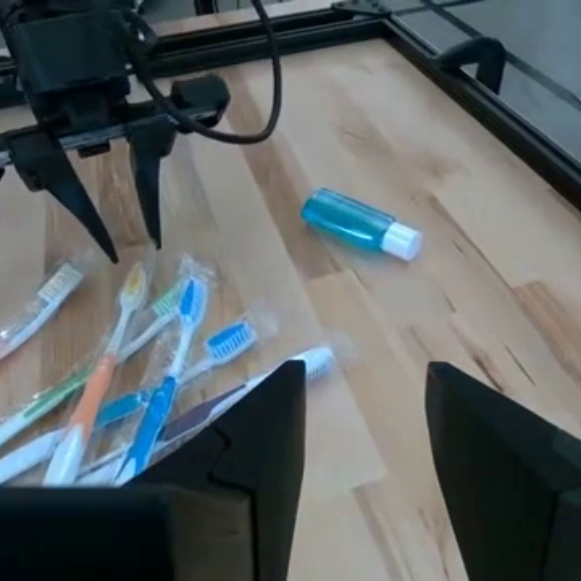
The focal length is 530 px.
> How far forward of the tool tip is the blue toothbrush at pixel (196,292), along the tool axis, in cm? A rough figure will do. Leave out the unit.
21
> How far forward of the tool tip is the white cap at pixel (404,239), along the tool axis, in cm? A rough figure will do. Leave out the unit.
26
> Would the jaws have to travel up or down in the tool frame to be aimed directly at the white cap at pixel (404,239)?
down
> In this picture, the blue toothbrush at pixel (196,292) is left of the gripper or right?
left
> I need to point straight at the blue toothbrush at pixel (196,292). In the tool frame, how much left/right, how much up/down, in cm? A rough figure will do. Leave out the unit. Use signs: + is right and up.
[-9, -6]
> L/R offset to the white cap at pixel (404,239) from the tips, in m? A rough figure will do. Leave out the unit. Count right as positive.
+0.05
